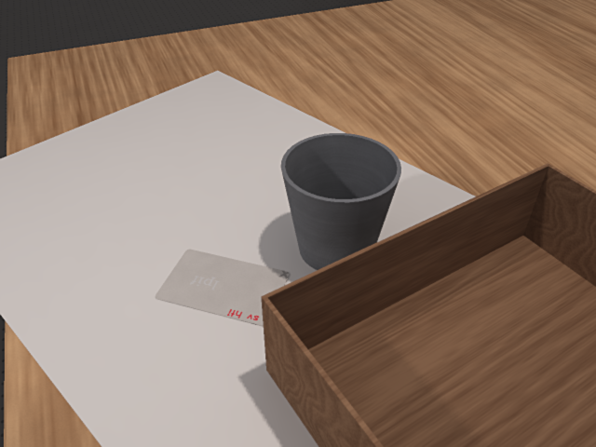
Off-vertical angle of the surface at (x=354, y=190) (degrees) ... 9
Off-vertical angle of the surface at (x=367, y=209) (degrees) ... 9
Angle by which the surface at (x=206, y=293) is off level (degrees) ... 0
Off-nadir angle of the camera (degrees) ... 49
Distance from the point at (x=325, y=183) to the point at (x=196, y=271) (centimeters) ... 12
